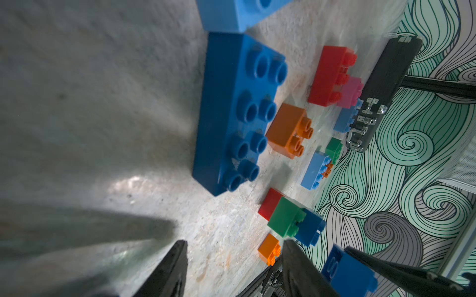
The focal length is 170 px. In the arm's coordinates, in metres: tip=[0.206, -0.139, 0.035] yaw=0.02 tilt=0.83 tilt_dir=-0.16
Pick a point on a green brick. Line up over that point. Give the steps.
Green brick: pixel (288, 214)
Spot straight below the gripper: (202, 213)
Offset right in the picture: about 0.076 m
Offset up in the picture: about -0.050 m
Picture right, in the arm's axes = (cos(yaw), sin(yaw)) = (cos(0.02), sin(0.02)) = (1.000, 0.020)
Picture up, in the arm's axes = (-sin(yaw), cos(yaw)) = (-0.020, 1.000)
Move = offset right * picture right + offset up * picture up = 0.076 * (1.000, 0.020) + (-0.050) * (-0.020, 1.000) = (0.077, -0.048) m
Goal = tip + move = (0.206, -0.139) + (0.077, -0.048) = (0.283, -0.187) m
Length of the move = sqrt(0.077^2 + (-0.048)^2) = 0.091 m
Lined up before moving (within 0.02 m)? 0.091 >= 0.02, so no
